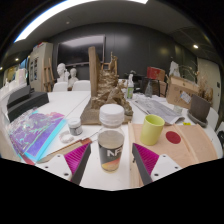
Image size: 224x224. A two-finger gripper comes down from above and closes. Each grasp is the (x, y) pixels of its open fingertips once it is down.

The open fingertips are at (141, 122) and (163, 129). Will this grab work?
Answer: Yes

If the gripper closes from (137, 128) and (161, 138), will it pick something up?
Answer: No

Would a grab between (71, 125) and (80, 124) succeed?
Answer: No

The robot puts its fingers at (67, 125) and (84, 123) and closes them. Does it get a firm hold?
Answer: Yes

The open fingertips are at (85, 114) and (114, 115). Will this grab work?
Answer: No

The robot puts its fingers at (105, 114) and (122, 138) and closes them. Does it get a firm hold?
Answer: Yes

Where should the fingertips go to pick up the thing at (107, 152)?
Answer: [[94, 125], [129, 126]]

